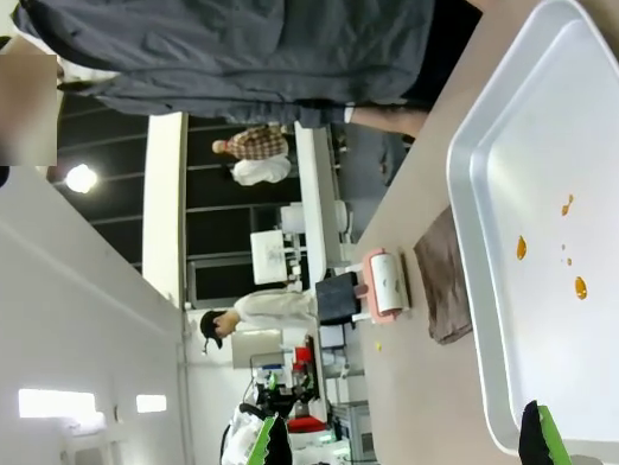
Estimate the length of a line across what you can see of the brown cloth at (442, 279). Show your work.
Real size ≈ 16.9 cm
Endpoints: (432, 224), (453, 341)
Apparent size = √((453 - 432)² + (341 - 224)²) = 119 px
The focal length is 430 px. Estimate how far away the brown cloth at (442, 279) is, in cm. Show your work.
Depth = focal length × real size / apparent size = 430 × 16.9 / 119 = 61.1 cm
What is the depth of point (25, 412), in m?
2.056
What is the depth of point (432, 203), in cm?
61.2
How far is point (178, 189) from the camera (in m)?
6.085
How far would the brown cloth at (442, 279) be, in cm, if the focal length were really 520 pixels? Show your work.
Depth = focal length × real size / apparent size = 520 × 16.9 / 119 = 73.8 cm
